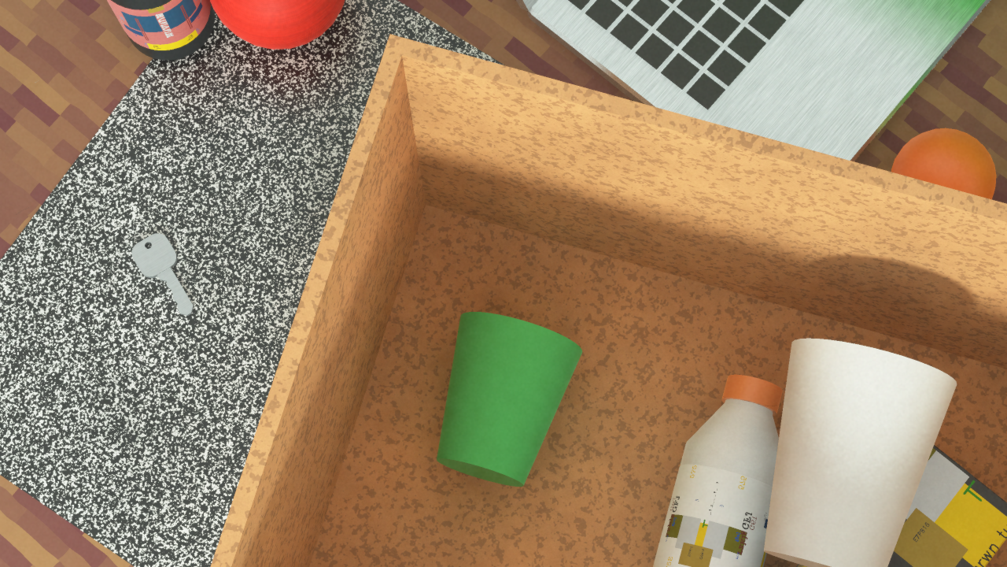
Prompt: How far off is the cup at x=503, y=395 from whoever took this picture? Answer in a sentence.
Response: The camera sees the cup at x=503, y=395 at a depth of 80.3 cm.

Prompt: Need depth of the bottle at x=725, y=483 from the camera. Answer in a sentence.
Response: The bottle at x=725, y=483 appears at a camera distance of 80.1 cm.

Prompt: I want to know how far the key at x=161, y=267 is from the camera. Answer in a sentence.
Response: The key at x=161, y=267 is at a depth of 88.5 cm.

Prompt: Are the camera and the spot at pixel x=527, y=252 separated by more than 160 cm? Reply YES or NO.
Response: NO

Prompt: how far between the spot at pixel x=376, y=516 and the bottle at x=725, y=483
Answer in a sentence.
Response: The bottle at x=725, y=483 lies at a distance from the spot at pixel x=376, y=516 of about 19.1 cm.

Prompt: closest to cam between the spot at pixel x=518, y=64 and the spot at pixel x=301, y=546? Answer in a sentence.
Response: The nearer to the camera, of the spot at pixel x=518, y=64 and the spot at pixel x=301, y=546, is the spot at pixel x=301, y=546.

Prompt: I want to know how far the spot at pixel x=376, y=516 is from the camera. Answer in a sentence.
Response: From the lens, the spot at pixel x=376, y=516 is about 85.0 cm away.

